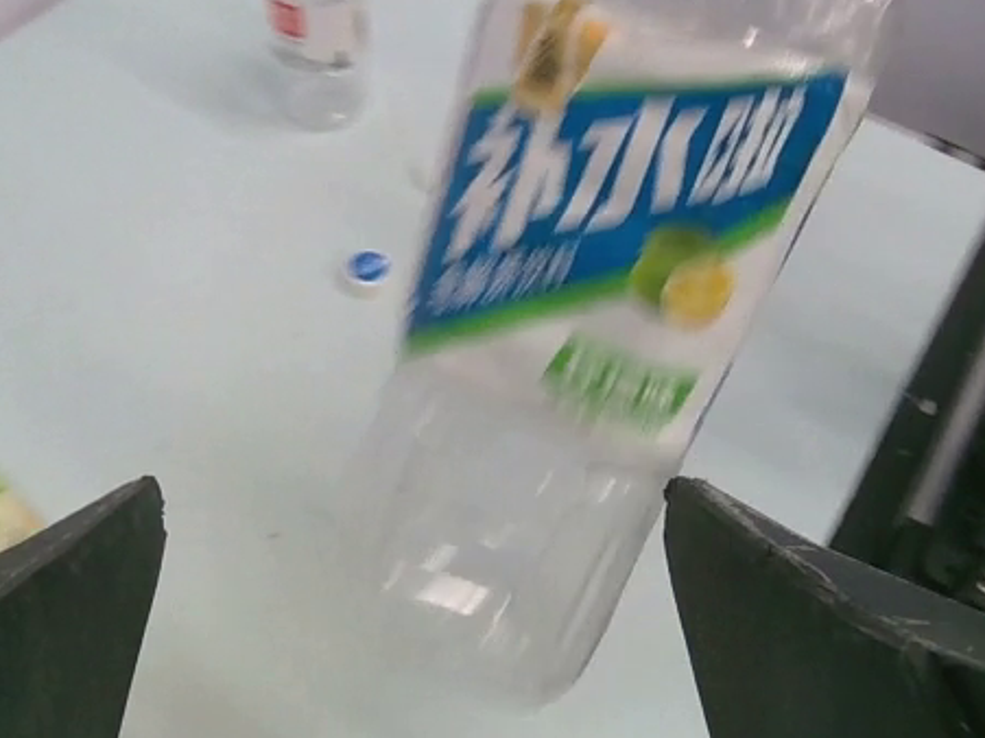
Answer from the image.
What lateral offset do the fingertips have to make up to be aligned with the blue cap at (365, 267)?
3.3 cm to the left

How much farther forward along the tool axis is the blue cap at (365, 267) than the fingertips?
32.9 cm

